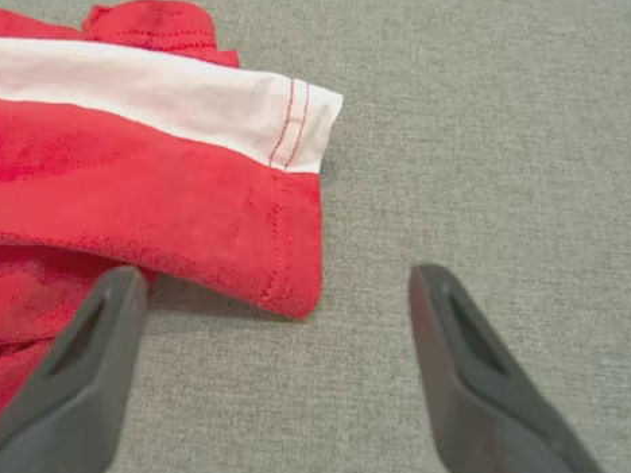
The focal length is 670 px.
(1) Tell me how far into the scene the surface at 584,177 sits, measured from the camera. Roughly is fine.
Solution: 25 cm
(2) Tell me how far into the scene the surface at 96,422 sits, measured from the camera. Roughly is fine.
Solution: 8 cm
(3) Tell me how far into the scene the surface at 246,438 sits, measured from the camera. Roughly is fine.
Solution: 19 cm
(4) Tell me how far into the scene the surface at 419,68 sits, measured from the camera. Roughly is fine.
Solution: 28 cm
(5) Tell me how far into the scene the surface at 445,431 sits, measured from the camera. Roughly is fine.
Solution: 9 cm
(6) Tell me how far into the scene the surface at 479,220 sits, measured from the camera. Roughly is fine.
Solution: 24 cm
